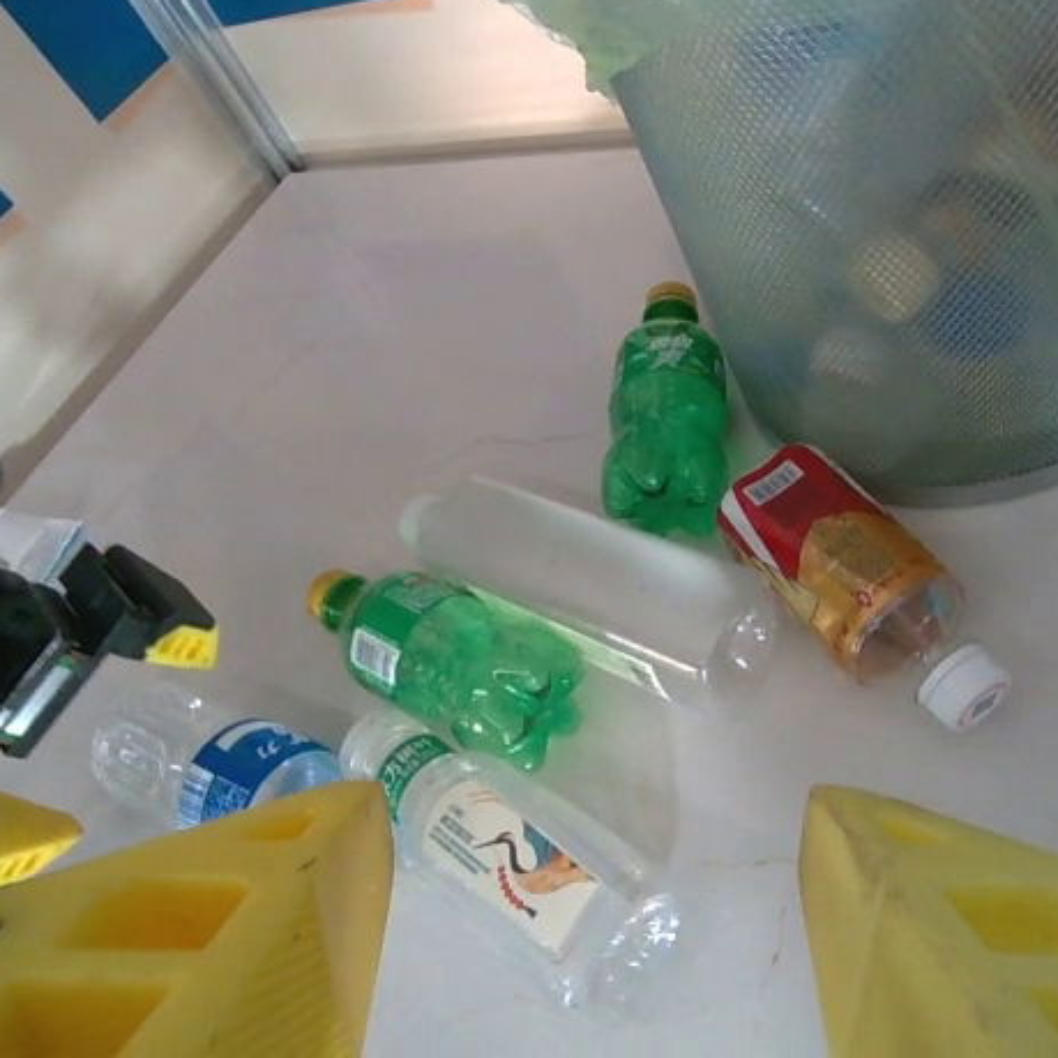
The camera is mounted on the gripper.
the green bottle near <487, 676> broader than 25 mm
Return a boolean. True
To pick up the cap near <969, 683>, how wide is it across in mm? 28
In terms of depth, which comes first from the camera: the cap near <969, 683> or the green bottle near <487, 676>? cap
